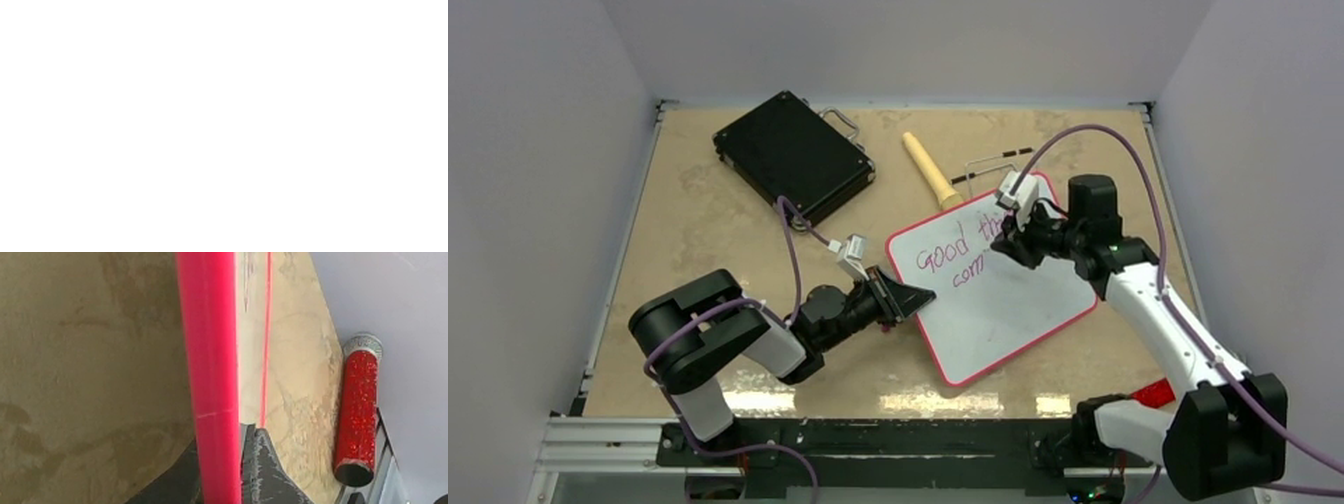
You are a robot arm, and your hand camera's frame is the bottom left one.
Before the grasp: does the red glittery tube seen at <356, 411> fit within a 0.09 m grip aperture? Answer: yes
How far away does the red glittery tube seen at <356, 411> sit from the point where this was shot? Answer: ~0.565 m
